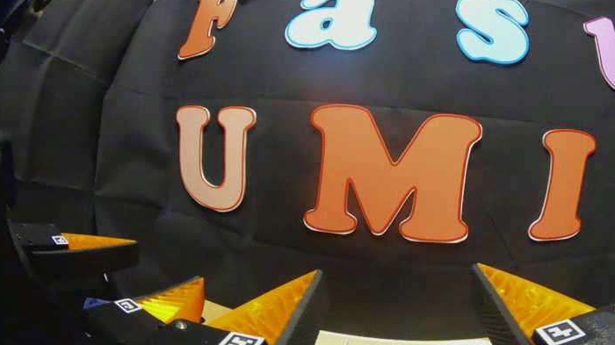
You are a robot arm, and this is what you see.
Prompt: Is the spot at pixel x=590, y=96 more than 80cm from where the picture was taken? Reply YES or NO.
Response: NO

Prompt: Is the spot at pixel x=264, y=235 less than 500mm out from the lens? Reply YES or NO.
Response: NO

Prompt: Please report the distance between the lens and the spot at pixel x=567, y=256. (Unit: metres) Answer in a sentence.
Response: The spot at pixel x=567, y=256 sits 0.437m from the camera.

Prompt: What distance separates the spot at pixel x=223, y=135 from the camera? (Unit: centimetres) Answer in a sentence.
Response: The camera sees the spot at pixel x=223, y=135 at a depth of 70.3cm.

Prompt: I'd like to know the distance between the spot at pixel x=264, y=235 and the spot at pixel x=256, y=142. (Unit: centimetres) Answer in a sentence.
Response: The estimated distance from the spot at pixel x=256, y=142 to the spot at pixel x=264, y=235 is 25.5cm.

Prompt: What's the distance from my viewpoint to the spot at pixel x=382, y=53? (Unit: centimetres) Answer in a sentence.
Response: The camera sees the spot at pixel x=382, y=53 at a depth of 56.2cm.

